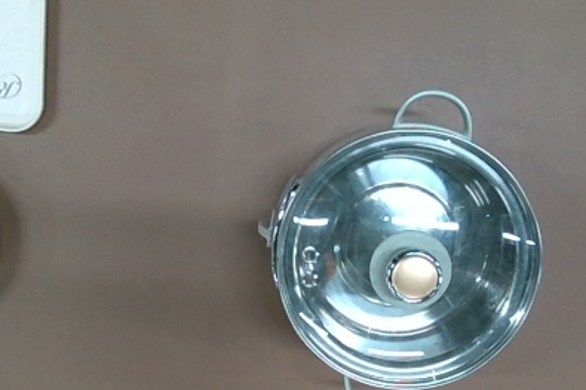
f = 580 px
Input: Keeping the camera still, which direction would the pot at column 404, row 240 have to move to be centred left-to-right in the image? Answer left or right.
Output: left
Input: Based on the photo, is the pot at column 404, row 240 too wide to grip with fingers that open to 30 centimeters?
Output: no
